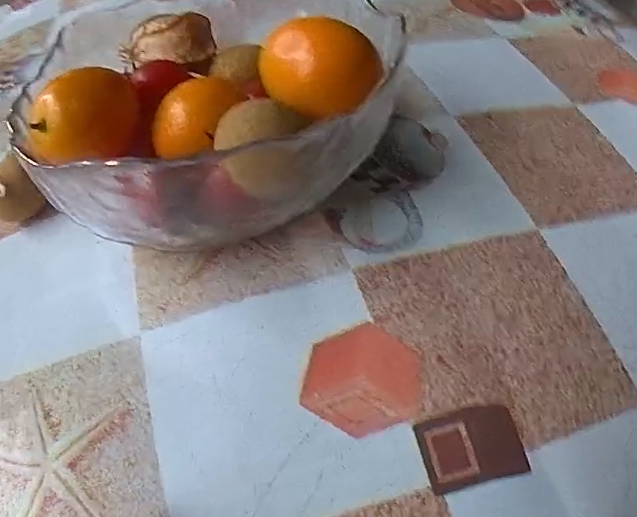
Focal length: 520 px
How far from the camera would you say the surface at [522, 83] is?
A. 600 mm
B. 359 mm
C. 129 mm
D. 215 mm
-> D
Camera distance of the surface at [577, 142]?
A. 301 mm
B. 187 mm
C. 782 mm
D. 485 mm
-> B
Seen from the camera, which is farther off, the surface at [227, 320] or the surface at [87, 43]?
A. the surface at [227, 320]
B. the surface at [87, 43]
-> B
